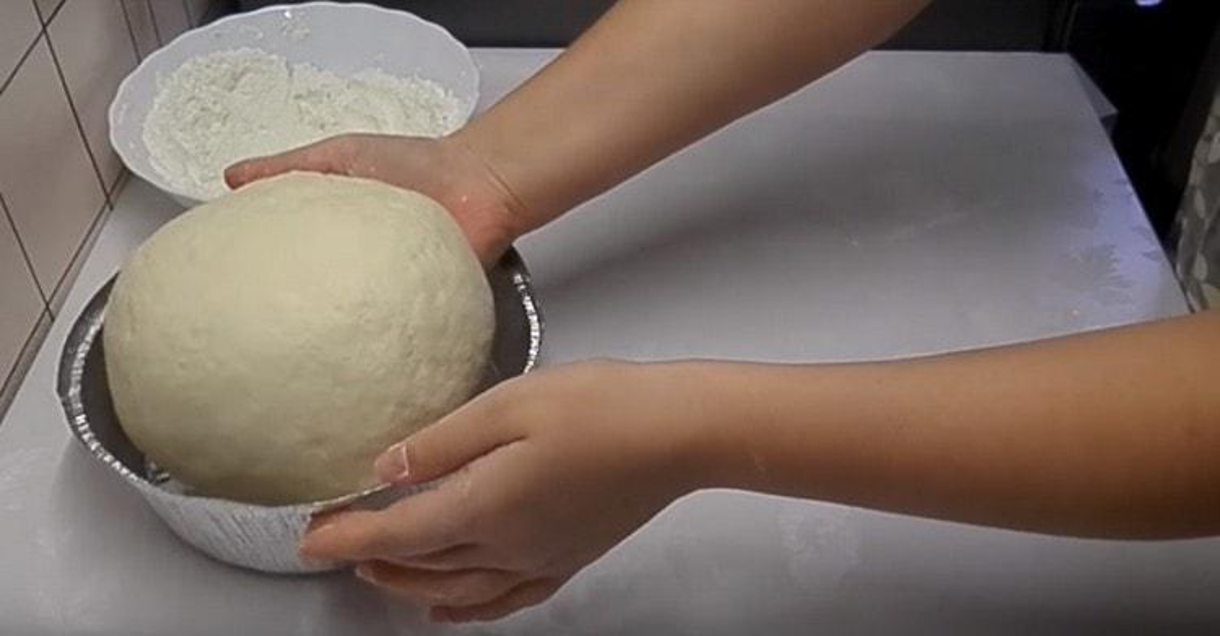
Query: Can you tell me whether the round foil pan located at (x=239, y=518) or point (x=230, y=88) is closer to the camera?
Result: The round foil pan located at (x=239, y=518).
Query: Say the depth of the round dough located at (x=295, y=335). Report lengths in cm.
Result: Approx. 95.8cm.
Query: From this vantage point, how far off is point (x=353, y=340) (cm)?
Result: Approx. 96.7cm.
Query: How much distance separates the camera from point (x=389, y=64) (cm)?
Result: Approx. 128.8cm.
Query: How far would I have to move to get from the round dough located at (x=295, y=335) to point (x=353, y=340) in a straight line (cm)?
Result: Approx. 2.8cm.
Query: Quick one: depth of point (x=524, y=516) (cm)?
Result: Approx. 91.2cm.
